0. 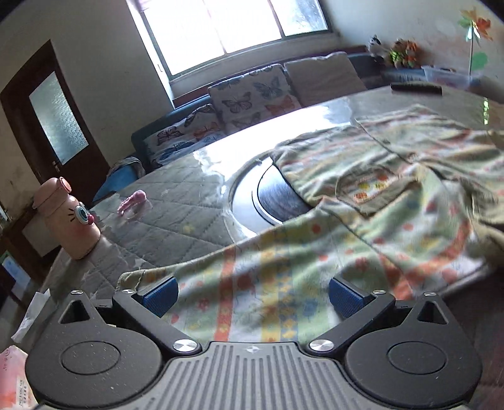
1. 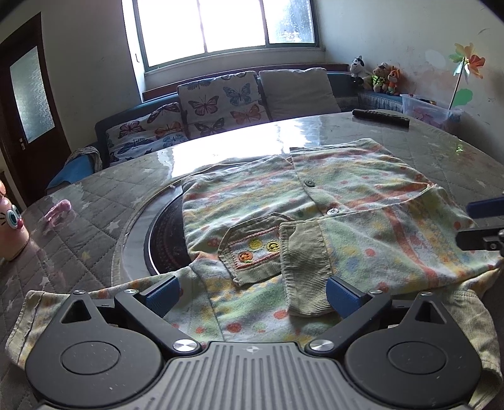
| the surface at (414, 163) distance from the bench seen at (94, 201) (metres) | 0.57 |
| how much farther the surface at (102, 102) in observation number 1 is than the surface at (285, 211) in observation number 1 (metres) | 1.19 |
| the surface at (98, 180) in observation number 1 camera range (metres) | 0.44 |
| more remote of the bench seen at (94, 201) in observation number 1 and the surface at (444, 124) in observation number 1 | surface at (444, 124) in observation number 1 |
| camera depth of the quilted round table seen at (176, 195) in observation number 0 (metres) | 0.39 |
